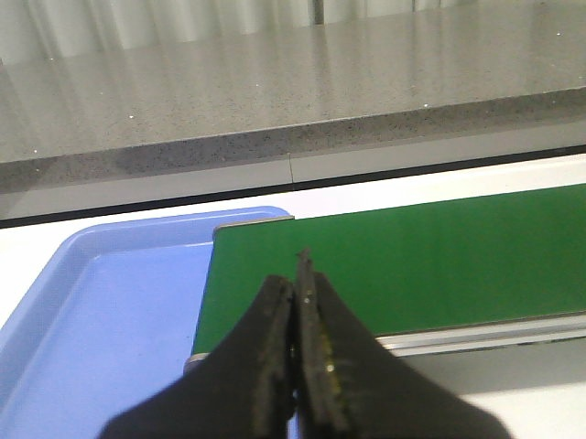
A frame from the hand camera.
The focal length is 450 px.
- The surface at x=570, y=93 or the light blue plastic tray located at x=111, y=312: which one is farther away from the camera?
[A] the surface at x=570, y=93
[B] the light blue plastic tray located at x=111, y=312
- [A] the surface at x=570, y=93
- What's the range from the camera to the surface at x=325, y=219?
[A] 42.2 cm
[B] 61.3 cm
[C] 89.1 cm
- [A] 42.2 cm
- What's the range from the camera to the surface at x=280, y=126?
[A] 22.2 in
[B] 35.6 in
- [A] 22.2 in
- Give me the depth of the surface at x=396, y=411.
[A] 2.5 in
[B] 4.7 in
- [A] 2.5 in
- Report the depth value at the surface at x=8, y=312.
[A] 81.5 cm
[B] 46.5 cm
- [B] 46.5 cm
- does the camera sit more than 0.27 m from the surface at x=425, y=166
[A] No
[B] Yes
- [B] Yes
